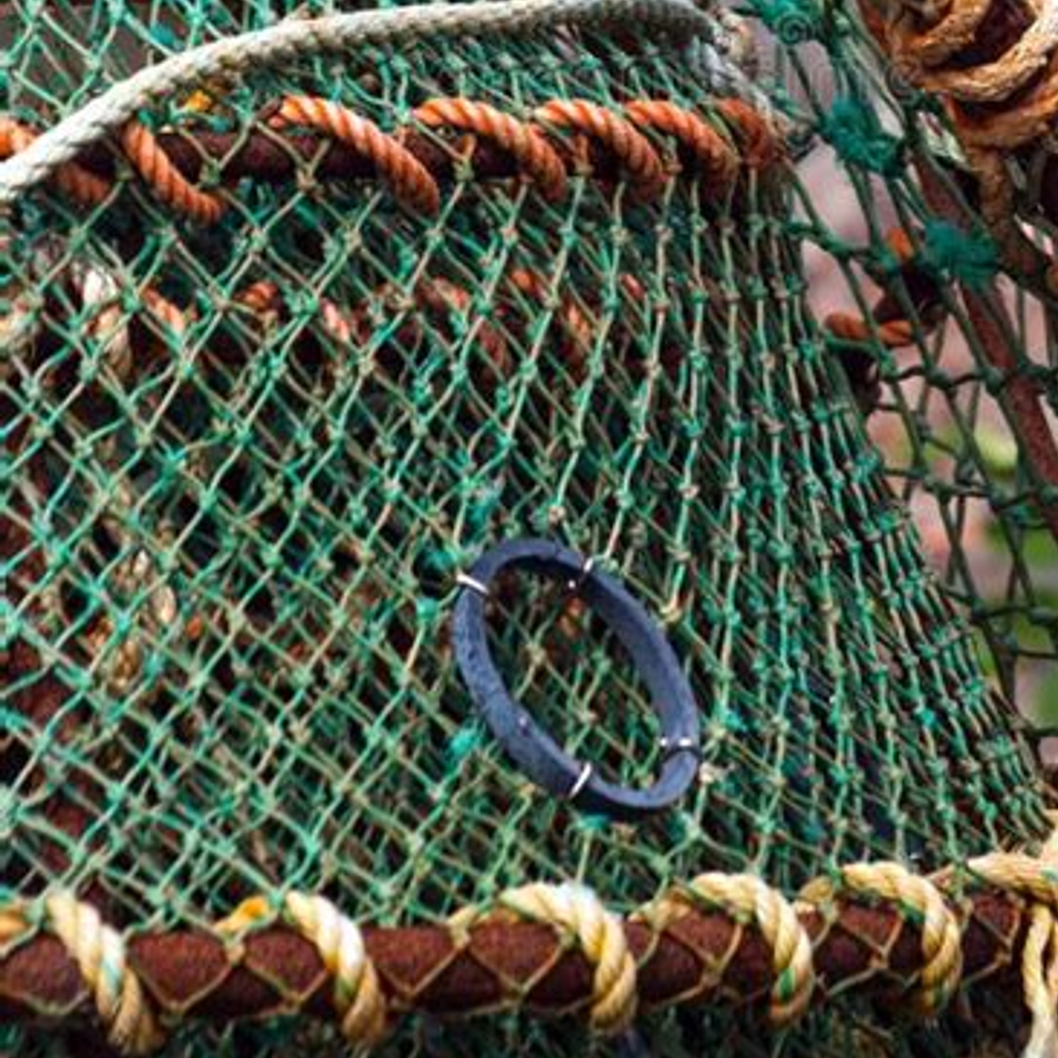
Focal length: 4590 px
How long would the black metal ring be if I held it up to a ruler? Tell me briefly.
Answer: 0.09 metres or so.
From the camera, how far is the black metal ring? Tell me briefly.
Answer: 1.38 metres or so.
